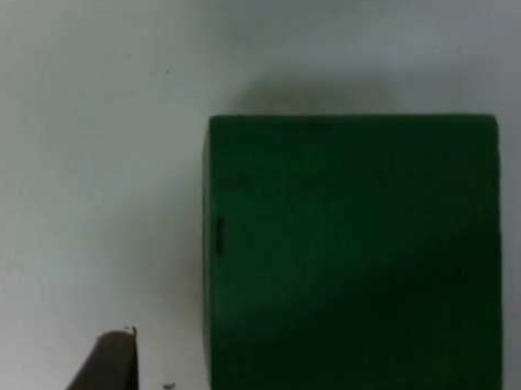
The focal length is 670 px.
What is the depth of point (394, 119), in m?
0.118
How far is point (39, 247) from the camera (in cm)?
16.4
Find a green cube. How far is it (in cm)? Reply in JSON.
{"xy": [351, 234], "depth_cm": 11.7}
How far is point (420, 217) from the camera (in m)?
0.116
